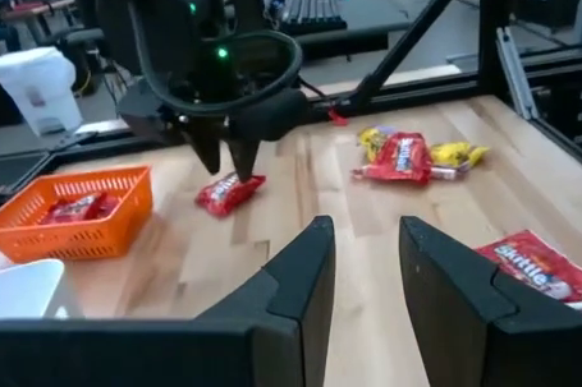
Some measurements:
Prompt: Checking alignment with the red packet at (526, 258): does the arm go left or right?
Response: right

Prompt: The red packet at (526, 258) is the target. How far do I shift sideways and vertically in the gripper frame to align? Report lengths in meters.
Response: right: 0.156 / down: 0.143

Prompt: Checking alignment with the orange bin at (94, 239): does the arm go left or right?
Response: left

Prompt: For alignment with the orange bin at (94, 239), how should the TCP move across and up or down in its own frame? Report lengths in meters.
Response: left: 0.255 / down: 0.166

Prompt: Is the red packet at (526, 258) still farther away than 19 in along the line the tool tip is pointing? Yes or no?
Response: No.

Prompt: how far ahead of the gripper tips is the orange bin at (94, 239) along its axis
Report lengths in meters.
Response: 0.274

